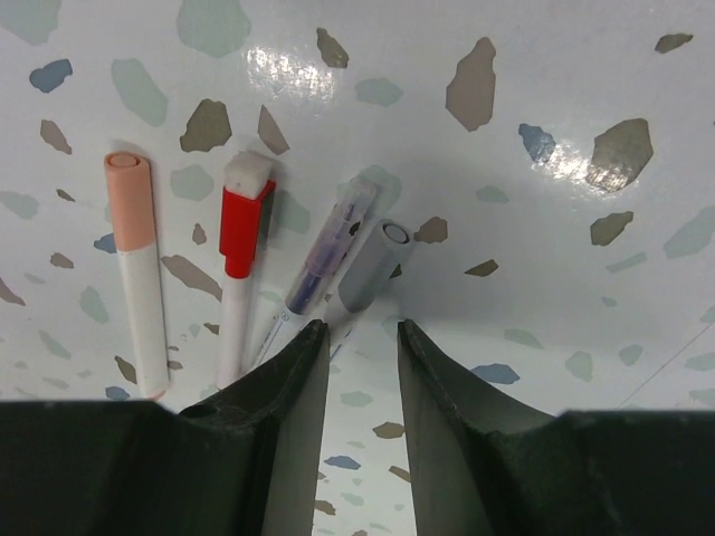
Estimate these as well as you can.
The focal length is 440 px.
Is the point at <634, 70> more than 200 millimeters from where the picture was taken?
no
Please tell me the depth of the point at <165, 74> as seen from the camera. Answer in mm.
117 millimeters
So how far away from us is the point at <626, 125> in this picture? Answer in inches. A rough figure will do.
4 inches
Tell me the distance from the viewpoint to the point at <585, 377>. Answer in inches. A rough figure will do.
6 inches
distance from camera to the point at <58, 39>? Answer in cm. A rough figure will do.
12 centimeters
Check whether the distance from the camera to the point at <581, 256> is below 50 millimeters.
no
